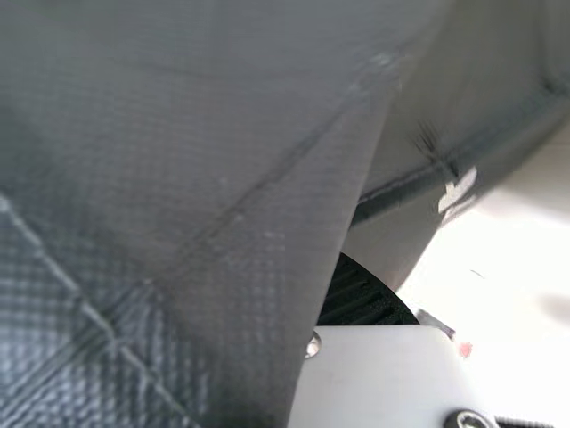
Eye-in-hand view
- quick q: the spot at <539, 360> under 0.37 m from the cam? Answer yes or no.
- Yes.
- Camera distance of the spot at <556, 404>?
- 0.238 m.
- Give the 3D distance separating the spot at <512, 325> and the spot at <539, 360>.
- 0.029 m.
- depth of the spot at <516, 250>
- 0.285 m.
- For this image, is the spot at <549, 285> less than 0.13 m away from the camera? Answer yes or no.
- No.
